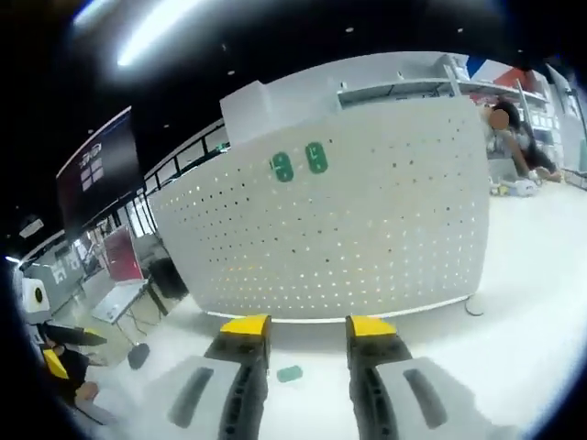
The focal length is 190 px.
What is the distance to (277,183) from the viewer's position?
0.284 metres

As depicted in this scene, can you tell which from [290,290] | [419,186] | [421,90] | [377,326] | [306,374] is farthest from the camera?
[421,90]

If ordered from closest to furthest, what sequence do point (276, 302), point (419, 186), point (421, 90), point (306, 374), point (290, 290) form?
point (419, 186)
point (306, 374)
point (290, 290)
point (276, 302)
point (421, 90)

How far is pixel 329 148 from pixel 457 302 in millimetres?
378

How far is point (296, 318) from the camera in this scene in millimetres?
385

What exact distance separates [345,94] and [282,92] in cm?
113.7

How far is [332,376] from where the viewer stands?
0.241 meters

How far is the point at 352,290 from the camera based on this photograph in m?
0.323

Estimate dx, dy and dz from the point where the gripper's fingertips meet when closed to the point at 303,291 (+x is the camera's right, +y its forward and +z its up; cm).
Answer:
(-1.5, 22.1, -6.8)

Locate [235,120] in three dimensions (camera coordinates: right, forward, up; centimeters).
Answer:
(-106.4, 250.0, 159.1)

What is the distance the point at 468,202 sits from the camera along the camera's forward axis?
21.9 cm

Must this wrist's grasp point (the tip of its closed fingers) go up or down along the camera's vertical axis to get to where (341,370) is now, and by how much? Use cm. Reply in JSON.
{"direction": "down", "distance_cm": 18.2}

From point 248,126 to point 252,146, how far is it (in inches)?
106.51

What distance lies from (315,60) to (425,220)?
290.3cm

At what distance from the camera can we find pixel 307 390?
0.735ft

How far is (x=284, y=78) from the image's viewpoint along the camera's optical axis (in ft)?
7.485

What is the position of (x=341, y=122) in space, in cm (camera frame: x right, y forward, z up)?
(4.9, 23.1, 13.8)

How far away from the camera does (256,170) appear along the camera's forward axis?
0.285 meters

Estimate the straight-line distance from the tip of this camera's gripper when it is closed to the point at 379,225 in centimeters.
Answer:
18.0

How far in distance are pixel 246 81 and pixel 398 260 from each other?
119.99 inches

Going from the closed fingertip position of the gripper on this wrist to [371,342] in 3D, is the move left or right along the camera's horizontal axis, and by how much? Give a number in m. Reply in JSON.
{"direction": "right", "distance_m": 0.021}

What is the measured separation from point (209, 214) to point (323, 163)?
231 mm

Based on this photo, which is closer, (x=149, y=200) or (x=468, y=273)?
(x=468, y=273)

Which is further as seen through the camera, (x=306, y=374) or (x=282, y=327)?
(x=282, y=327)

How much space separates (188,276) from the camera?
43.7 centimetres

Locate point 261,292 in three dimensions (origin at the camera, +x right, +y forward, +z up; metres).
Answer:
(-0.090, 0.379, -0.141)

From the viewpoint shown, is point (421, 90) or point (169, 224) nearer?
point (169, 224)
